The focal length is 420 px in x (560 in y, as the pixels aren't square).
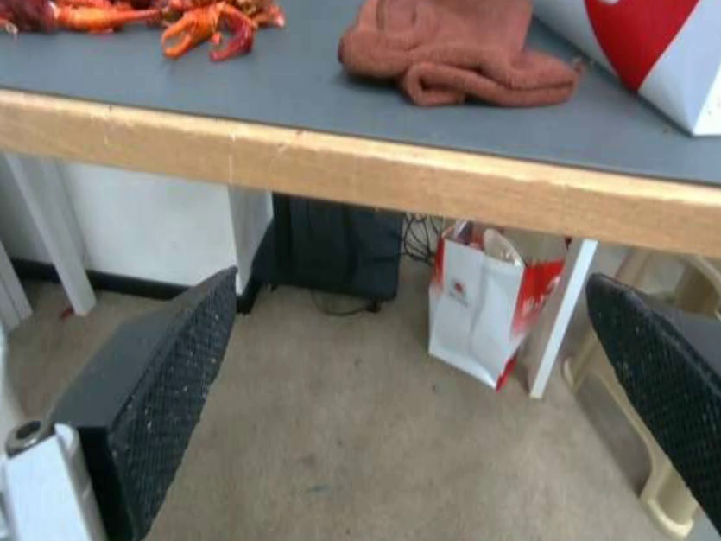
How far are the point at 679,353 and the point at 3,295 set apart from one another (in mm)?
1439

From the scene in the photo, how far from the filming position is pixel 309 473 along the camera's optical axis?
917 millimetres

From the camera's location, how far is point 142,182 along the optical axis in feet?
3.491

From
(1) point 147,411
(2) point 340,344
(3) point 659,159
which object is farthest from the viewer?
(2) point 340,344

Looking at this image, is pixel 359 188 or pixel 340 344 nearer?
pixel 359 188

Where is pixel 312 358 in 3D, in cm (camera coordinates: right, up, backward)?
(-12.6, -17.3, -110.9)

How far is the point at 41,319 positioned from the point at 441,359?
1.102 m

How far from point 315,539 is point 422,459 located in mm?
261

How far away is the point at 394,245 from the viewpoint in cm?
125.9

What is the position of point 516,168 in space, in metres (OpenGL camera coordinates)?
(0.079, 0.039, -0.207)

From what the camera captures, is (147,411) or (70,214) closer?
(147,411)

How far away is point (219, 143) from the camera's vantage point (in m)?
0.222

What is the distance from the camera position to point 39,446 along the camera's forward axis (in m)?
0.067

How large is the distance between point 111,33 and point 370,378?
864 mm

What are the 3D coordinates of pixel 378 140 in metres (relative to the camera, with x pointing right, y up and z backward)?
(0.010, 0.051, -0.218)

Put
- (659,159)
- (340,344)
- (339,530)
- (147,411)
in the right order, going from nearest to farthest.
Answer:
(147,411) → (659,159) → (339,530) → (340,344)

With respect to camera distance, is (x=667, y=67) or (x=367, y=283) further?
(x=367, y=283)

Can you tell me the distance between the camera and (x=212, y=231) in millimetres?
1103

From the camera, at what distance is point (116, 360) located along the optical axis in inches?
3.30

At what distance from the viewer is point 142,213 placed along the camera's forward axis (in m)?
1.110

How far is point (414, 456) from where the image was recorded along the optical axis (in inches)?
36.99

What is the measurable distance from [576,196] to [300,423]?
88.0cm

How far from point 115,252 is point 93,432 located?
129.6cm
